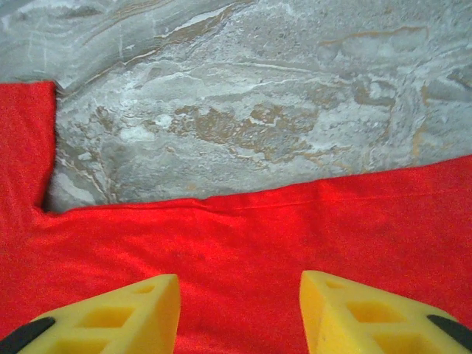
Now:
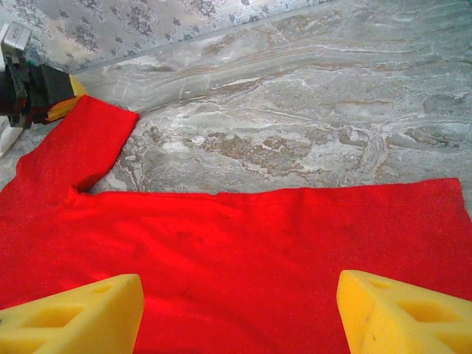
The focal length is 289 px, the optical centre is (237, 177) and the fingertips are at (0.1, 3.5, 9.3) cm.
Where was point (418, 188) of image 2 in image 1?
[469, 165]
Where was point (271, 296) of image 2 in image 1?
[299, 320]
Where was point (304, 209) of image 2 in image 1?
[322, 209]
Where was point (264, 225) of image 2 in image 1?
[275, 233]
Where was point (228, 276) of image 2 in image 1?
[245, 301]
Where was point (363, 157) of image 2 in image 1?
[392, 122]
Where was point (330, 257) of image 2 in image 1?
[364, 267]
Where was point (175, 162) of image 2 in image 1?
[142, 157]
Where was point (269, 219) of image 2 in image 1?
[280, 225]
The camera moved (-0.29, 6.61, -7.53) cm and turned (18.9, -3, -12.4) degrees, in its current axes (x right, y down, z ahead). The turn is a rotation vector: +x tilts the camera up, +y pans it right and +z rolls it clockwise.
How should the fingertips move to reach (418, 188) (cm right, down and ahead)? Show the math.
Same point in image 1: (469, 165)
Lens distortion: small
Without the rotation = (469, 165) rotated by (-18.9, 3, 12.4) degrees = (500, 324)
Disparity in y = 324 − 188 = 136 px
Pixels from centre = 324 − 177 = 147 px
Depth = (focal length × move down − pixels from centre × move ahead) ÷ disparity = (289 × 6.61 − 147 × (-7.53)) ÷ 136 = (1910.29 − (-1106.91)) ÷ 136 = 3017.2 ÷ 136 = 22.2 cm
Right of the camera ≈ 14.1 cm
Down from the camera ≈ 0.9 cm
Offset = (right, down, depth) − fingertips = (14.1, 0.9, 22.2) − (0.1, 3.5, 9.3) = (14.0, -2.6, 12.9) cm
Between the fingers? no
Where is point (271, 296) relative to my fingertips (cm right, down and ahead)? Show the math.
Same point in image 1: (299, 320)
Lens distortion: small
Without the rotation = (299, 320) rotated by (-18.9, 3, 12.4) degrees = (281, 487)
Disparity in y = 487 − 296 = 191 px
Pixels from centre = 487 − 177 = 310 px
Depth = (focal length × move down − pixels from centre × move ahead) ÷ disparity = (289 × 6.61 − 310 × (-7.53)) ÷ 191 = (1910.29 − (-2334.3)) ÷ 191 = 4244.59 ÷ 191 = 22.2 cm
Right of the camera = (x − centre x) × depth ÷ focal length = (271 − 237) × 22.2 ÷ 289 = 2.6 cm
Down from the camera = (y − centre y) × depth ÷ focal length = (296 − 177) × 22.2 ÷ 289 = 9.1 cm
Offset = (right, down, depth) − fingertips = (2.6, 9.1, 22.2) − (0.1, 3.5, 9.3) = (2.5, 5.6, 12.9) cm
Between the fingers? no
